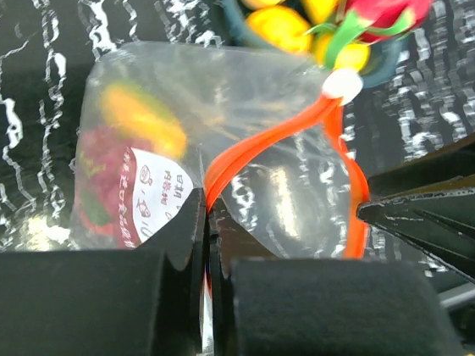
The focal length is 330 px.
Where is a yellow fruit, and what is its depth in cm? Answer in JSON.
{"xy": [280, 25], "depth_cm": 39.2}
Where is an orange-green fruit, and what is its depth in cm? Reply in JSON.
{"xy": [353, 57], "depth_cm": 40.2}
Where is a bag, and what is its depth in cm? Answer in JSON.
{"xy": [288, 173], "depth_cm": 44.0}
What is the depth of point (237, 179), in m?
0.42
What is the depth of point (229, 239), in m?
0.09
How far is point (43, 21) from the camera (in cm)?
37.1
